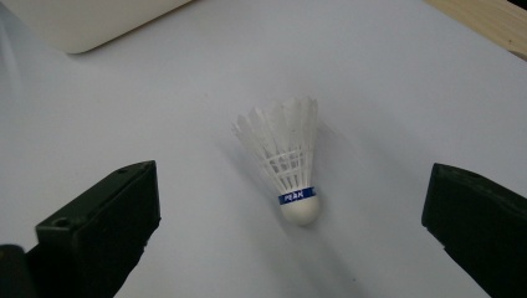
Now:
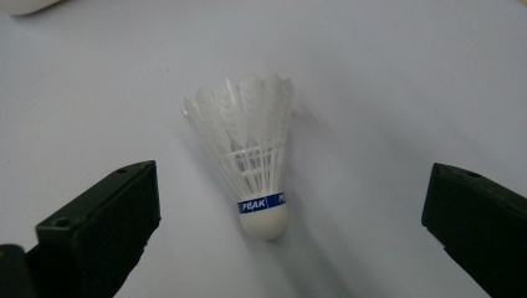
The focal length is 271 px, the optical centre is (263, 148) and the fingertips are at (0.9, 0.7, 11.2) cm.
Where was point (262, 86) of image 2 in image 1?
[299, 105]
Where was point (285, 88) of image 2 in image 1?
[313, 106]
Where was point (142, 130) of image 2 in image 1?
[190, 145]
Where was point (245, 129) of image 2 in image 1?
[287, 137]
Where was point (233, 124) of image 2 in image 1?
[278, 134]
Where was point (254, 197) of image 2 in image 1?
[293, 190]
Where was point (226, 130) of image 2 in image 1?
[273, 139]
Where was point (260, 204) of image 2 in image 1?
[299, 195]
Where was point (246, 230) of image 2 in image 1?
[286, 217]
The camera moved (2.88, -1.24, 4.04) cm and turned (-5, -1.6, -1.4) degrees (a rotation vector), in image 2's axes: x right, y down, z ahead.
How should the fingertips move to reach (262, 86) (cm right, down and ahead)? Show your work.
In image 1: (299, 105)
Lens distortion: small
Corrected for the turn = (299, 105) rotated by (5, 1.6, 1.4) degrees = (309, 81)
Disparity in x = 309 − 262 = 47 px
Pixels from centre = 309 − 263 = 46 px
Depth = (focal length × move right − pixels from centre × move ahead) ÷ disparity = (271 × 2.88 − 46 × 4.04) ÷ 47 = (780.48 − 185.84) ÷ 47 = 594.64 ÷ 47 = 12.7 cm
Right of the camera = (x − centre x) × depth ÷ focal length = (262 − 263) × 12.7 ÷ 271 = 0.0 cm
Down from the camera = (y − centre y) × depth ÷ focal length = (86 − 148) × 12.7 ÷ 271 = -2.9 cm
Offset = (right, down, depth) − fingertips = (0.0, -2.9, 12.7) − (0.9, 0.7, 11.2) = (-0.9, -3.6, 1.5) cm
Between the fingers? no
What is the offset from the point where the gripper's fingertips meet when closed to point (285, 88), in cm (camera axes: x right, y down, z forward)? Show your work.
In image 1: (313, 106)
Lens distortion: small
Corrected for the turn = (313, 106) rotated by (5, 1.6, 1.4) degrees = (323, 82)
Disparity in x = 323 − 285 = 38 px
Pixels from centre = 323 − 263 = 60 px
Depth = (focal length × move right − pixels from centre × move ahead) ÷ disparity = (271 × 2.88 − 60 × 4.04) ÷ 38 = (780.48 − 242.4) ÷ 38 = 538.08 ÷ 38 = 14.2 cm
Right of the camera = (x − centre x) × depth ÷ focal length = (285 − 263) × 14.2 ÷ 271 = 1.2 cm
Down from the camera = (y − centre y) × depth ÷ focal length = (88 − 148) × 14.2 ÷ 271 = -3.1 cm
Offset = (right, down, depth) − fingertips = (1.2, -3.1, 14.2) − (0.9, 0.7, 11.2) = (0.3, -3.8, 3.0) cm
Between the fingers? no
